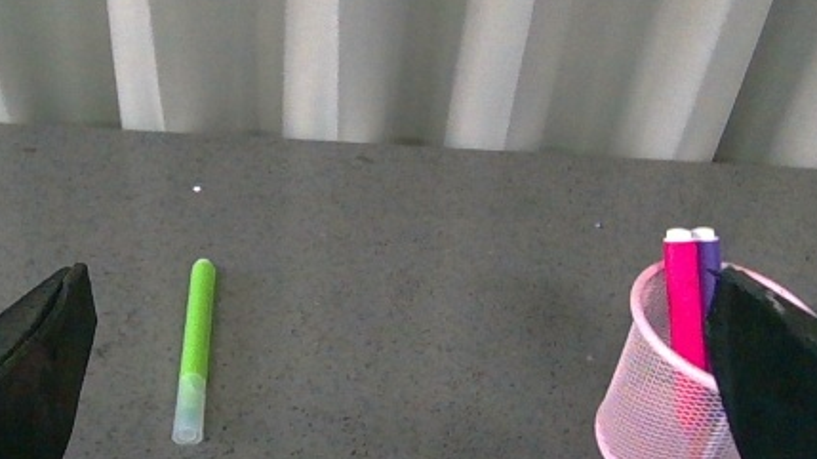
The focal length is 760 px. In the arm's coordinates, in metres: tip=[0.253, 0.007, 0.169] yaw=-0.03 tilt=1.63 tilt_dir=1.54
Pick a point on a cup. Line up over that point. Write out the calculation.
Cup: pixel (661, 419)
Spot straight below the gripper: below the picture
Gap right in the picture ≈ 0.159 m
Gap up in the picture ≈ 0.179 m
Picture right, in the arm's axes = (cos(yaw), sin(yaw)) = (cos(-0.03), sin(-0.03)) = (1.000, -0.030)
Picture up, in the arm's axes = (-sin(yaw), cos(yaw)) = (0.030, 1.000)
Move = gap right · picture right + gap up · picture up = 0.159 · (1.000, -0.030) + 0.179 · (0.030, 1.000) = (0.164, 0.174) m
Goal = tip + move = (0.253, 0.007) + (0.164, 0.174) = (0.417, 0.181) m
Length of the move = √(0.164² + 0.174²) = 0.239 m
Lined up before the move (within 0.02 m)? 0.239 ≥ 0.02, so no
